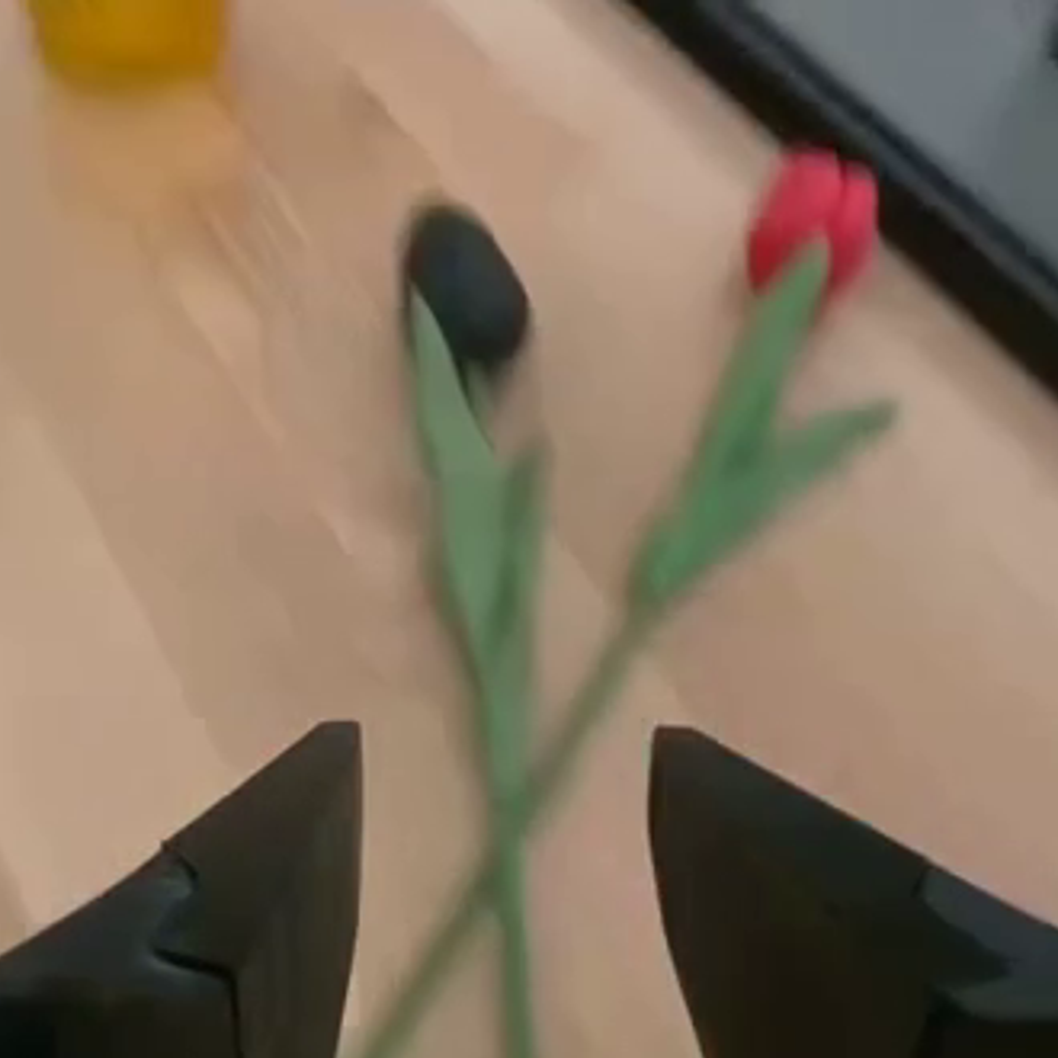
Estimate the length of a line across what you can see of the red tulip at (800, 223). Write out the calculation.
Actual size ~ 3.1 cm
Edge pixels: (760, 206), (866, 253)
Apparent size = sqrt((866 - 760)**2 + (253 - 206)**2) = 116 px
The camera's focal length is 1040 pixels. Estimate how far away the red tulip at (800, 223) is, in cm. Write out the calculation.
Distance = focal length * actual size / apparent size = 1040 * 3.1 / 116 = 27.8 cm
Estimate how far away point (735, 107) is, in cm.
34.9
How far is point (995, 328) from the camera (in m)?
0.30
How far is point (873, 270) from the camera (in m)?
0.31
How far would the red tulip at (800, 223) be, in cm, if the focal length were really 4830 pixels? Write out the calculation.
Distance = focal length * actual size / apparent size = 4830 * 3.1 / 116 = 129.1 cm
